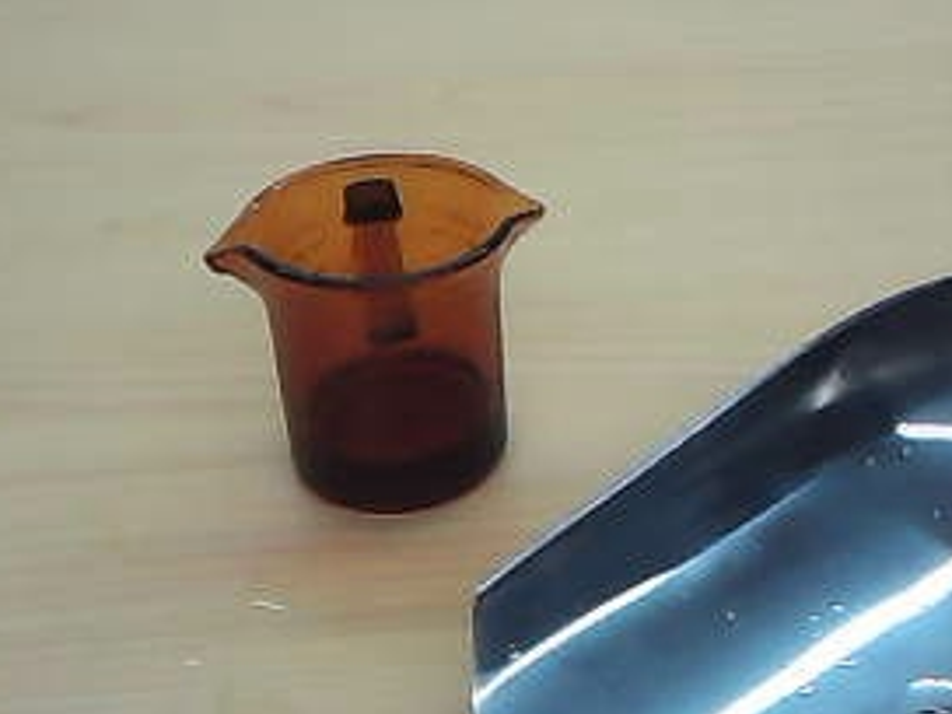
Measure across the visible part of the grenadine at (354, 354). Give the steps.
Actual size ≈ 7.9 cm
Endpoints: (330, 501), (387, 155)
Size in pixels = √((387 - 330)² + (501 - 155)²) = 351 px
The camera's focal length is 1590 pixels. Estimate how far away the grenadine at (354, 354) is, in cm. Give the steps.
Distance = focal length · actual size / size in pixels = 1590 · 7.9 / 351 = 35.8 cm
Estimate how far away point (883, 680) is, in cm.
29.0
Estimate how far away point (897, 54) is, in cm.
54.4
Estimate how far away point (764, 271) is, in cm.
42.7
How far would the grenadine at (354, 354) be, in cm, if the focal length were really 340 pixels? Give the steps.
Distance = focal length · actual size / size in pixels = 340 · 7.9 / 351 = 7.7 cm
